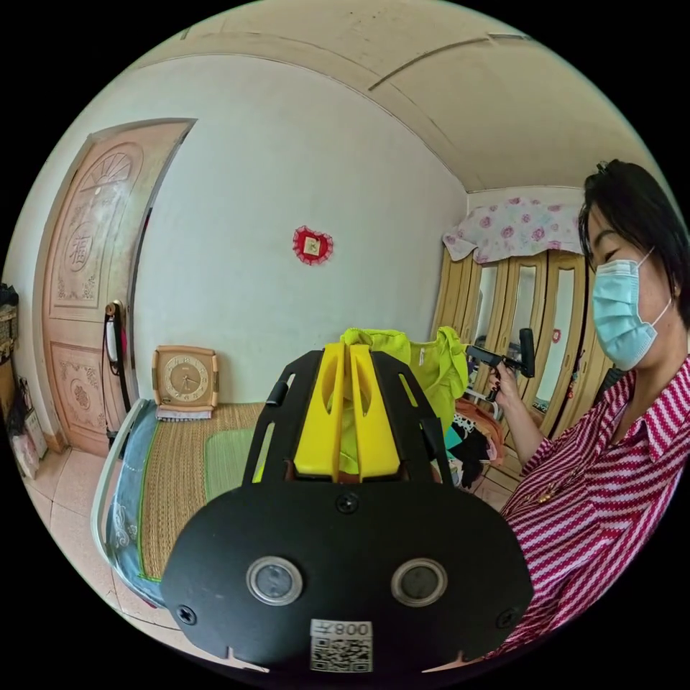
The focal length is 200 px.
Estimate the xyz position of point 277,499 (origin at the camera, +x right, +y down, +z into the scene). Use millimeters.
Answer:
(-20, 43, 47)

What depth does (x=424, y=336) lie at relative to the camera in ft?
7.845

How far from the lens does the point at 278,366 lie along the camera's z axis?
1.459 meters

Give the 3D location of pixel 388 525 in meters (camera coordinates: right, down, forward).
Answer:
(0.011, 0.047, 0.041)

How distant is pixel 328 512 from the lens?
45mm

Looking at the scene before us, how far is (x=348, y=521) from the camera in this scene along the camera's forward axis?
42mm

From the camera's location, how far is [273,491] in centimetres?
4.8

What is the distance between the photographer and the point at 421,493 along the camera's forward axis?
0.048 metres

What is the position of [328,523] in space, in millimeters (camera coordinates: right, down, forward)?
(-5, 46, 42)

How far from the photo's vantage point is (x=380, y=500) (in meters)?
0.047

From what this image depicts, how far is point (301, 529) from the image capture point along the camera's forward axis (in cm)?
4.0

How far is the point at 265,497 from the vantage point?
0.047m
